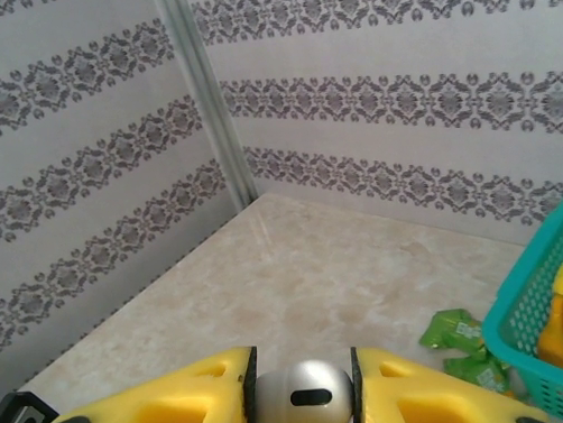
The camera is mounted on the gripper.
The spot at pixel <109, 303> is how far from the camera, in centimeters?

76.8 cm

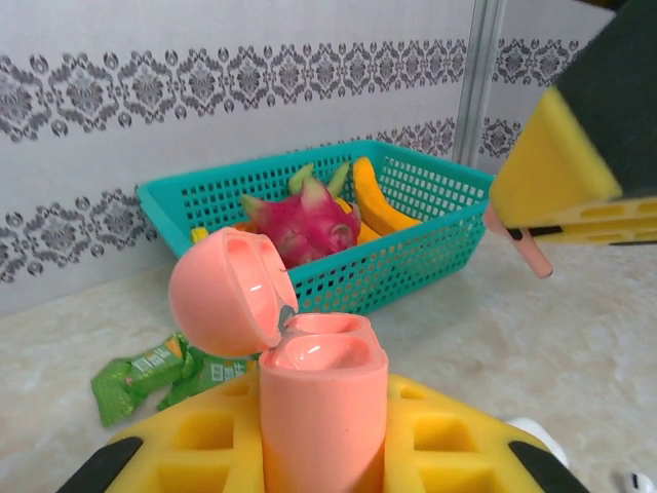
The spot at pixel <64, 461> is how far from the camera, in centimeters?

27.3 cm

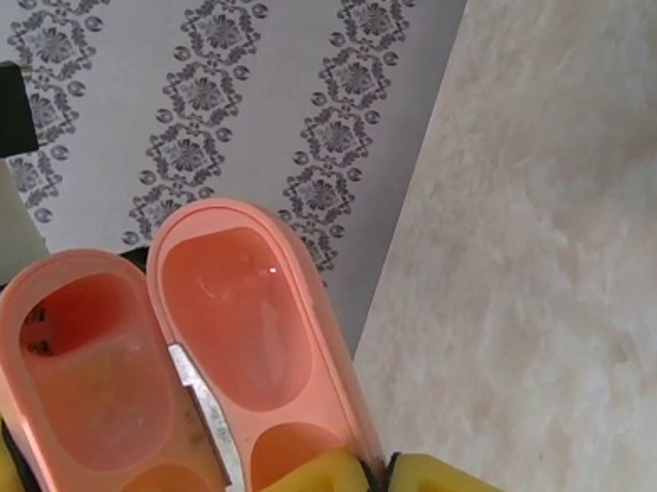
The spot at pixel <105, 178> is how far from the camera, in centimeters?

62.8 cm

